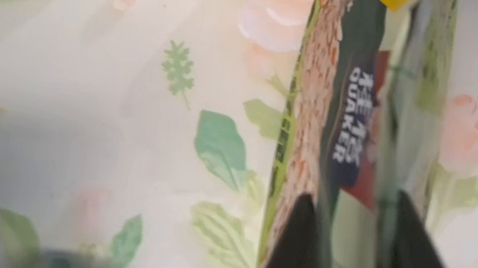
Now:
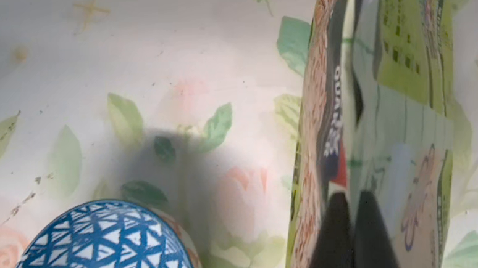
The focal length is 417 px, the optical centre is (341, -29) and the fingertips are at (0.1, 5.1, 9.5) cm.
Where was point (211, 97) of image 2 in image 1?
[118, 208]
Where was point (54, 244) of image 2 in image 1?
out of view
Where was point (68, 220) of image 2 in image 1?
out of view
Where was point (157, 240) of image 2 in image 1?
out of view
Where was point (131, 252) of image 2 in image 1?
out of view
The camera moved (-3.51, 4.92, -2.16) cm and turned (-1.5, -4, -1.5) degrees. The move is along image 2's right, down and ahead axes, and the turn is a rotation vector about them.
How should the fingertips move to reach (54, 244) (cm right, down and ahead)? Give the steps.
In image 1: out of view, so can't triangulate
Depth ≈ 25.7 cm
Right of the camera ≈ -17.8 cm
Down from the camera ≈ 15.8 cm
From the fingertips = (right, down, depth) - fingertips = (-17.8, 15.8, 25.7) - (0.1, 5.1, 9.5) = (-17.9, 10.7, 16.2) cm
Would closing now pinch that exact spot? no
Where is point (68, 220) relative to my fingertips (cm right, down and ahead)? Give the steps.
In image 1: out of view, so can't triangulate
Depth ≈ 25.4 cm
Right of the camera ≈ -16.7 cm
Down from the camera ≈ 14.2 cm
From the fingertips = (right, down, depth) - fingertips = (-16.7, 14.2, 25.4) - (0.1, 5.1, 9.5) = (-16.8, 9.1, 15.9) cm
Would closing now pinch that exact spot? no
